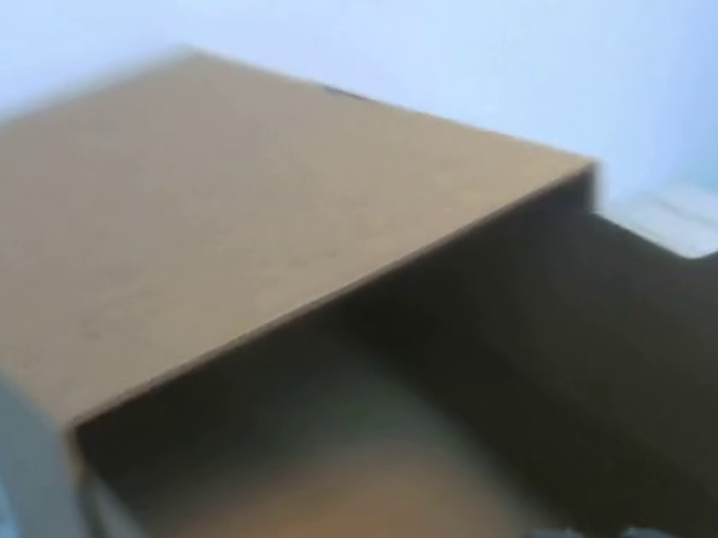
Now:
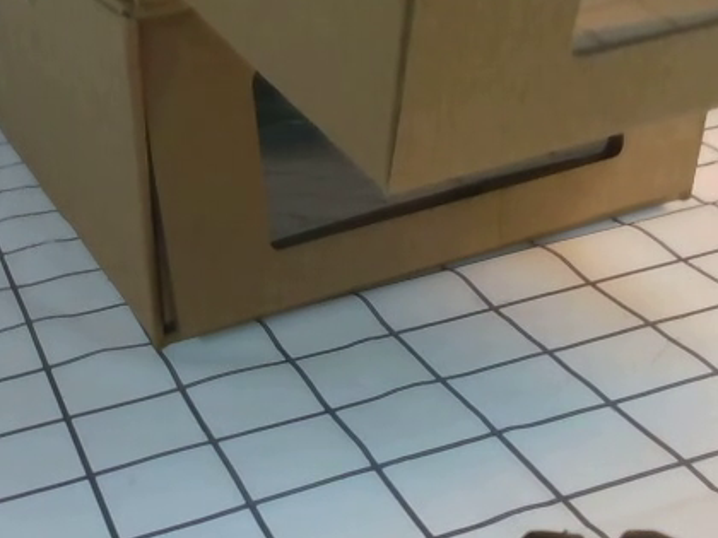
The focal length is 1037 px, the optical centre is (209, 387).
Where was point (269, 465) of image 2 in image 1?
out of view
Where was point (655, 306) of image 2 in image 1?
out of view
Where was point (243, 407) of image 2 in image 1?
out of view
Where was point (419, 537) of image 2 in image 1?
out of view
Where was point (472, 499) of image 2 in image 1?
out of view
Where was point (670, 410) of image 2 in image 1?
out of view
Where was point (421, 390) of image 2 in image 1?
out of view
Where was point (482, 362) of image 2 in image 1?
out of view
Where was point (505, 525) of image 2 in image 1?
out of view
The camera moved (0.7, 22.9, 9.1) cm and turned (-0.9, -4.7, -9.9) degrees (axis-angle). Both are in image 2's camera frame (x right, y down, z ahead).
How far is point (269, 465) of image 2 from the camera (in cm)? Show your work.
Match in image 1: out of view, so can't triangulate
Depth ≈ 32.0 cm
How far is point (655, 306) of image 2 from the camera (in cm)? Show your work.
Match in image 1: out of view, so can't triangulate
Depth ≈ 37.6 cm
